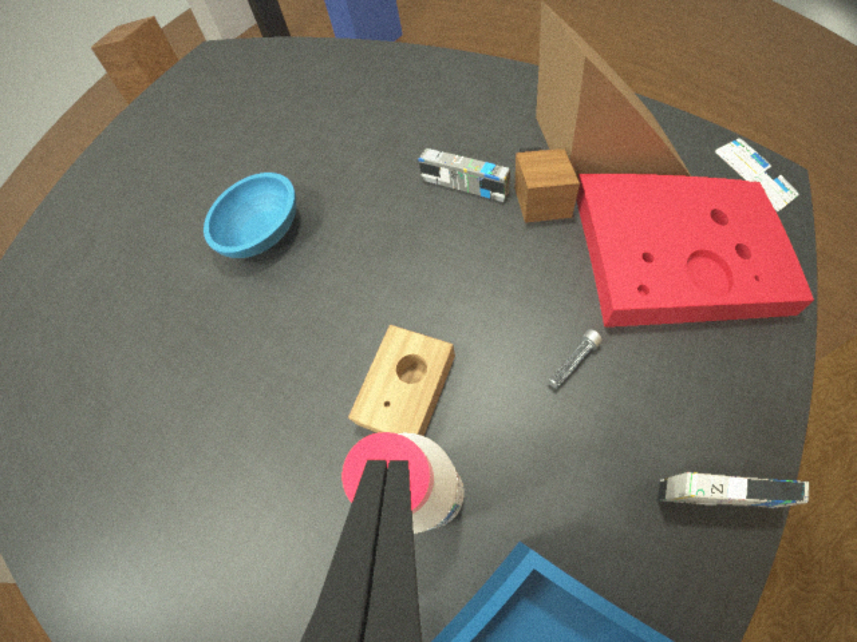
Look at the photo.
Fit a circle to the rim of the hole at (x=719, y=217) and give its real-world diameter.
Approximately 0.7 inches.
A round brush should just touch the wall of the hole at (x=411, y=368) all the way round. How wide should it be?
Approximately 0.7 inches.
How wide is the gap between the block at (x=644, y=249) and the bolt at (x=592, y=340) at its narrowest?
Approximately 0.5 inches.
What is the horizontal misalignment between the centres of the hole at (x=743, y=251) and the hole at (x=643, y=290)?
Approximately 3.9 inches.
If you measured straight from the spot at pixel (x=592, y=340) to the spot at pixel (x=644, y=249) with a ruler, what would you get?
Approximately 3.0 inches.
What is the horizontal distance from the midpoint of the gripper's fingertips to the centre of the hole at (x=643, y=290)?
Approximately 7.0 inches.
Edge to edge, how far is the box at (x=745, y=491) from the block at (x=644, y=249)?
Approximately 4.1 inches.
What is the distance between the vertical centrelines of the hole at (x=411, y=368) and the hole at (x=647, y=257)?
Approximately 6.7 inches.
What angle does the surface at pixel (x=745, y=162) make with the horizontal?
Approximately 0°.
